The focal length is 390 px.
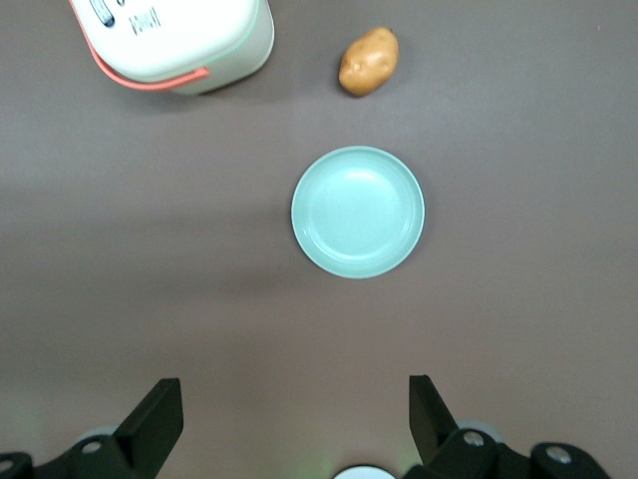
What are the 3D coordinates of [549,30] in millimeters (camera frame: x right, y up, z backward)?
(315, 292, -529)

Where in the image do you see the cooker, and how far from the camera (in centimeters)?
(178, 40), 40.3 centimeters

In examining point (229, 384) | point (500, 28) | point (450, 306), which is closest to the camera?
point (500, 28)

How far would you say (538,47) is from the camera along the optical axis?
1.755 feet

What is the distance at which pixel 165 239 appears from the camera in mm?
623

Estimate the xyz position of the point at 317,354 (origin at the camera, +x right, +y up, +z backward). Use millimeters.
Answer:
(-10, -193, -649)

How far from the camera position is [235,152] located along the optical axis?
588mm

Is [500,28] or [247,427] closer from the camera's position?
[500,28]

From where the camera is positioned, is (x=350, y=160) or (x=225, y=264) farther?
(x=225, y=264)

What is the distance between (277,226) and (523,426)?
1.803ft

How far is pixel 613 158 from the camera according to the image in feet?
1.844

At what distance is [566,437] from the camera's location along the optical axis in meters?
0.665

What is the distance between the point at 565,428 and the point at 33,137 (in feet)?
3.306

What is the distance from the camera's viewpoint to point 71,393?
0.695m

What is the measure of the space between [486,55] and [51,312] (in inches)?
32.05

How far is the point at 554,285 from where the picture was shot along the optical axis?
1.993 ft

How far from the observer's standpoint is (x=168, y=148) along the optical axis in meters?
0.592

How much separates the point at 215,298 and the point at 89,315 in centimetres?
22.9
